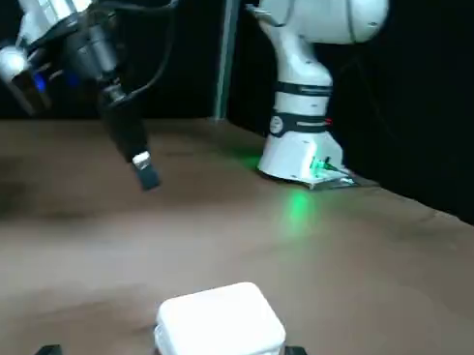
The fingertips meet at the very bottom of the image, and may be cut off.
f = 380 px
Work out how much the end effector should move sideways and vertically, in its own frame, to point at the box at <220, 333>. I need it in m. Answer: right by 0.027, down by 0.061
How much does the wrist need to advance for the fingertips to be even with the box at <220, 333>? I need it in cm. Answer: 16.5
